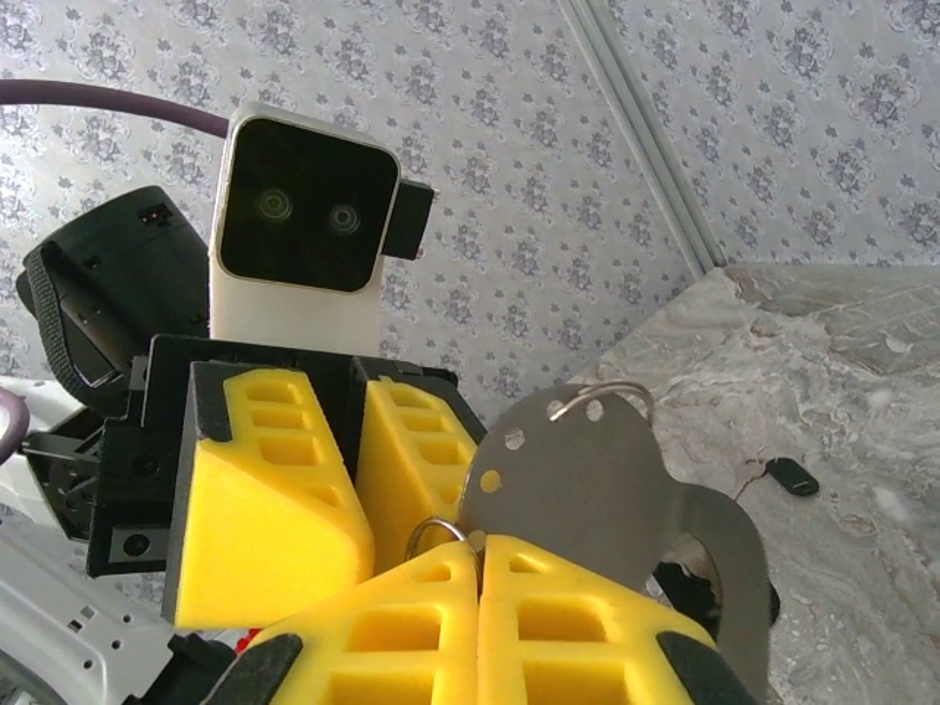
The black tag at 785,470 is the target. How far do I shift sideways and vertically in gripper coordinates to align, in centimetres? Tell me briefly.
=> It's 24.1 centimetres right and 19.7 centimetres down.
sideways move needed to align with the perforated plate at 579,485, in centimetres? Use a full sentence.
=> The lateral offset of the perforated plate at 579,485 from the gripper fingertips is 1.8 centimetres right.
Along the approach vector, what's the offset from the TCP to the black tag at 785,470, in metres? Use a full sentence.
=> The forward distance from the fingertips along the gripper's pointing direction to the black tag at 785,470 is 0.287 metres.
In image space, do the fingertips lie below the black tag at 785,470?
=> Yes.
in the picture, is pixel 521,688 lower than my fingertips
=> Yes.
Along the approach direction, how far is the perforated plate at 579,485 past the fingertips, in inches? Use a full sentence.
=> Ignoring sideways offset, the perforated plate at 579,485 is ahead of the fingertips along the gripper's pointing direction by 0.5 inches.
